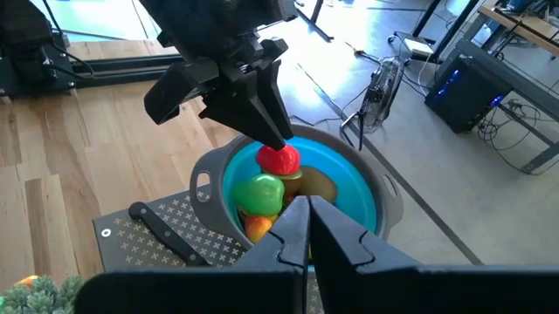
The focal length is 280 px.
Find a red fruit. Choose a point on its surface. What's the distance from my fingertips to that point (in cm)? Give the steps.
Where the fingertips would meet: at (312, 204), depth: about 10.9 cm
Red fruit: at (278, 161), depth: about 33.4 cm
Forward = object depth - fingertip depth = 33.4 - 10.9 = 22.5 cm
Right of the fingertips: about -1.9 cm
Down from the fingertips: about -1.2 cm
Total distance = sqrt(forward^2 + right^2 + down^2) = sqrt(22.5^2 + (-1.9)^2 + (-1.2)^2) = 22.6 cm
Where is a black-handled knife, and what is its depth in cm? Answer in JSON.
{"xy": [141, 213], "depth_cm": 31.5}
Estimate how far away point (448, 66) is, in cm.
260.2
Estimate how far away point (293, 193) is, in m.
0.341
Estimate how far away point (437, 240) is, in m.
1.708
